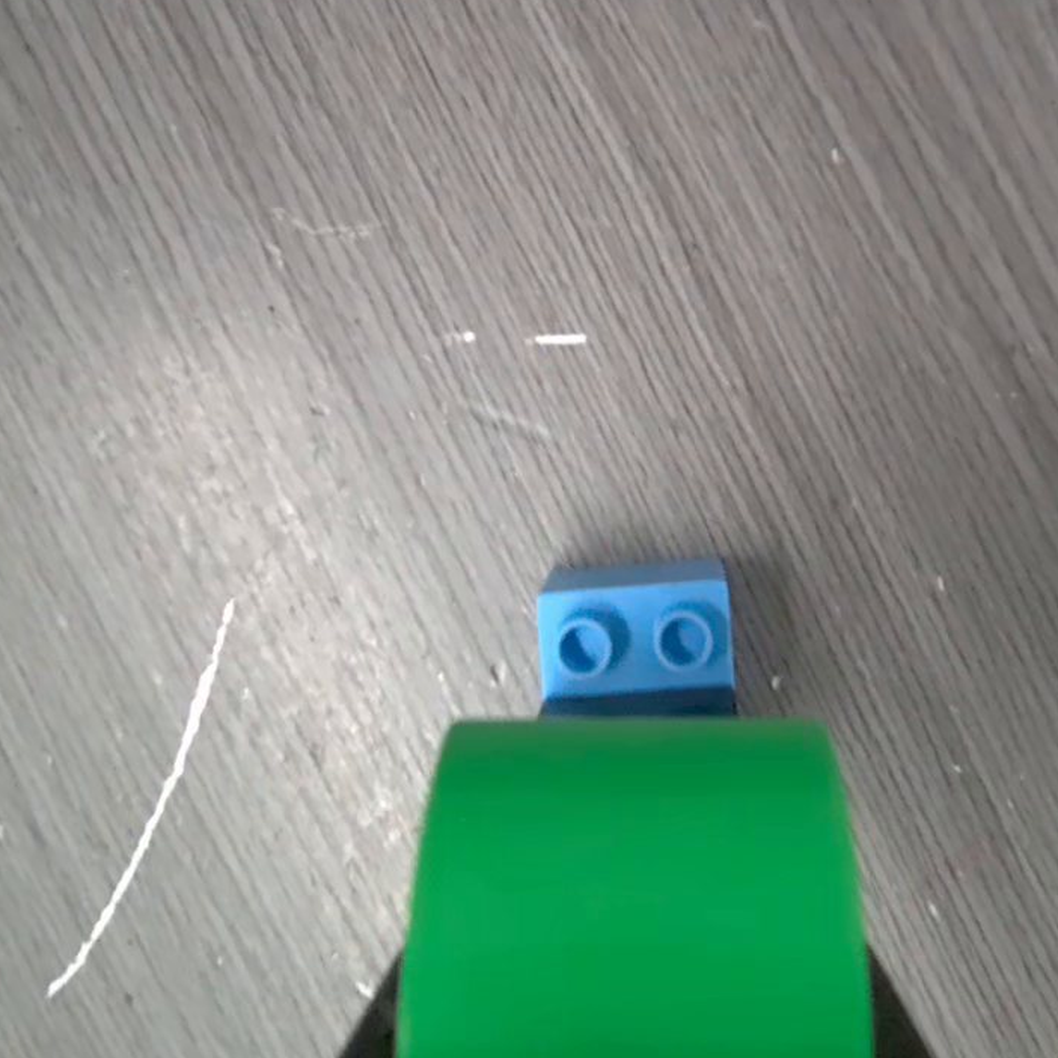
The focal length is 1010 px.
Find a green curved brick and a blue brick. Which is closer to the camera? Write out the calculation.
Green curved brick: pixel (632, 999), depth ~ 6.8 cm
Blue brick: pixel (641, 623), depth ~ 16.3 cm
Depths: 6.8 < 16.3
Closer to the camera: green curved brick
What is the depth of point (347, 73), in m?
0.18
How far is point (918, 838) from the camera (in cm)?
18.3
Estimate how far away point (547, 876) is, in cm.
7.2
